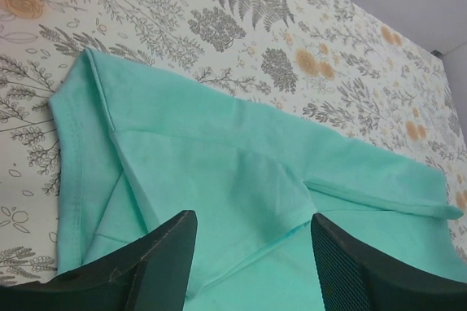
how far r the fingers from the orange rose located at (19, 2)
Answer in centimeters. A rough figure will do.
25 cm
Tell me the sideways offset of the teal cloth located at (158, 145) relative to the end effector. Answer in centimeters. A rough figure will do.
Left by 8 cm
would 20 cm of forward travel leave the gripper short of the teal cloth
No
